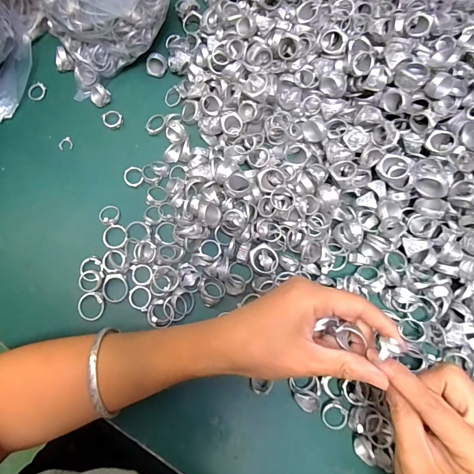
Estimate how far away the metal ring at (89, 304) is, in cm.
34.2
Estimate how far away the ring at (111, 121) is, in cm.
41.9
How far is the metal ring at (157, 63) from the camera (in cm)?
43.8
